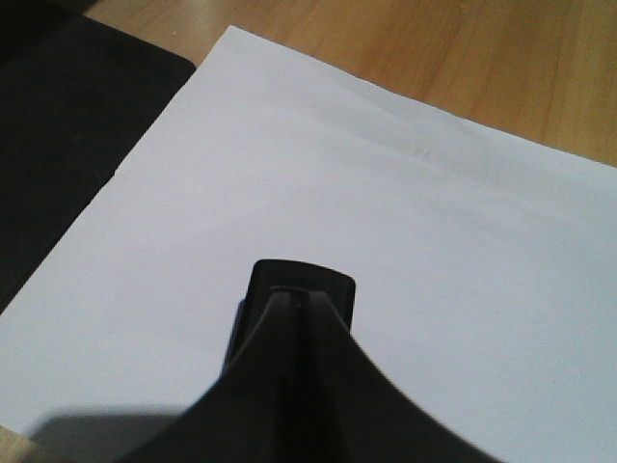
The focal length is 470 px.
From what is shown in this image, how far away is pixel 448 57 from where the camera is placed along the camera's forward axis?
289mm

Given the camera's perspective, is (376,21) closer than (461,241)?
No

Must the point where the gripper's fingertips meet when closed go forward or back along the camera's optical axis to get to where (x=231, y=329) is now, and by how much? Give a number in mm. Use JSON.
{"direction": "forward", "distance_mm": 70}

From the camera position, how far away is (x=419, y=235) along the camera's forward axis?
8.67 inches

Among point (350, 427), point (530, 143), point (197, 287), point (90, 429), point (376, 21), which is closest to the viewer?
point (350, 427)

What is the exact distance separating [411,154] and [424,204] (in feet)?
0.103

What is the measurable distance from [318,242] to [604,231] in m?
0.137

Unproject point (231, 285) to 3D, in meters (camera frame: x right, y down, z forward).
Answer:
(-0.028, 0.031, 0.202)

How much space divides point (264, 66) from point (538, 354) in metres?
0.203

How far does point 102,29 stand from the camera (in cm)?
27.7

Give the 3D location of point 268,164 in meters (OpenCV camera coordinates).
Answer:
(-0.015, -0.025, 0.238)

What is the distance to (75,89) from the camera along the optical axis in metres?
0.253

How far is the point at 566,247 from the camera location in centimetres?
22.1

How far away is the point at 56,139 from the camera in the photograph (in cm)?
23.6

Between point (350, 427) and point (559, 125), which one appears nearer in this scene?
point (350, 427)

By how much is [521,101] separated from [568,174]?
2.05 inches

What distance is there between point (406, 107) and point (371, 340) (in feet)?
0.452

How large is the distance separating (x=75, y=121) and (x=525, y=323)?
0.760ft

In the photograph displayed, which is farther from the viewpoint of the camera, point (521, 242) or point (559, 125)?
point (559, 125)

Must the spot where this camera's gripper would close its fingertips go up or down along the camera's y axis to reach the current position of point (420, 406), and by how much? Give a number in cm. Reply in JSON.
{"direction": "down", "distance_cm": 4.3}

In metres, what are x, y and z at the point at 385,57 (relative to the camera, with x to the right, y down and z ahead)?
(0.053, -0.094, 0.287)

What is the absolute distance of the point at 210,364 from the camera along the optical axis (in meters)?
0.187

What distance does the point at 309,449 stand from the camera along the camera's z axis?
72 millimetres

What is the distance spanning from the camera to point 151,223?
217 mm

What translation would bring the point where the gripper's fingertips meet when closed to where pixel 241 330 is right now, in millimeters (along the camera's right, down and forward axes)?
(-18, 7, 30)

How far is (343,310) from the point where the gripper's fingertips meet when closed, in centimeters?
2.5

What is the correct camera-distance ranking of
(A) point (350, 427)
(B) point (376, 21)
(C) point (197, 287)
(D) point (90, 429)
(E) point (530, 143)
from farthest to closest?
(B) point (376, 21) → (E) point (530, 143) → (C) point (197, 287) → (D) point (90, 429) → (A) point (350, 427)
